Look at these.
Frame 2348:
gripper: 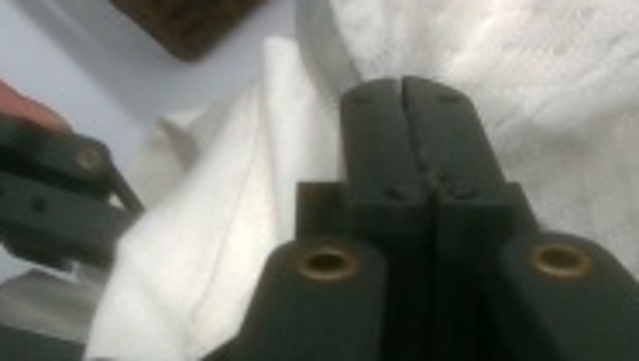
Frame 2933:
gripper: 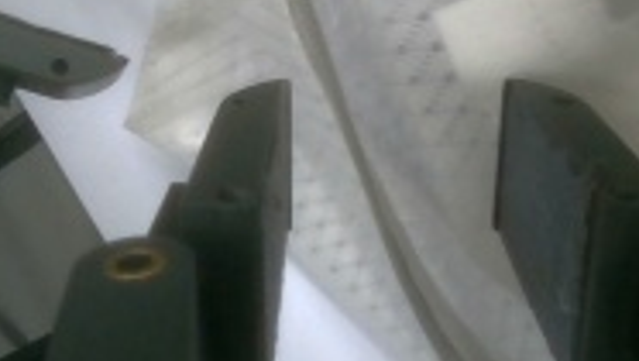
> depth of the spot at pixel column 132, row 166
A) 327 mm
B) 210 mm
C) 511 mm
B
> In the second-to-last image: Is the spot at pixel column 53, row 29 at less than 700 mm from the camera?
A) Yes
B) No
A
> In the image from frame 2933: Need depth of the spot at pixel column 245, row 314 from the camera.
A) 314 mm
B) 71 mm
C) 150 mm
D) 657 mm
B
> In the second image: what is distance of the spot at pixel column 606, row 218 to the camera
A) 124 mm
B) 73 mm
B
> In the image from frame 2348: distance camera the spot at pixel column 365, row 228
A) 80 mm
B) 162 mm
A
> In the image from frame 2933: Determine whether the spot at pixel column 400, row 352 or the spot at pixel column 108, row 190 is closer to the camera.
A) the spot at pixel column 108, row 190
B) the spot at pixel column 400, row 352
B
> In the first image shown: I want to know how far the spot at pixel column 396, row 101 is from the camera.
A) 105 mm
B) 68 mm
A
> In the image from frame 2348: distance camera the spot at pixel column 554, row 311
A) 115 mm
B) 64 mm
B
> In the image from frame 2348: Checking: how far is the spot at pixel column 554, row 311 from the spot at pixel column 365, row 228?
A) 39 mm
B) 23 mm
B
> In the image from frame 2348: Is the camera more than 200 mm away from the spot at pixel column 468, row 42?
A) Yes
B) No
B
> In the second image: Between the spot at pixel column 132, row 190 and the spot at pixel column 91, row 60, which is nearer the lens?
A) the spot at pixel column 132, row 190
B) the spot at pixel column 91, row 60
B
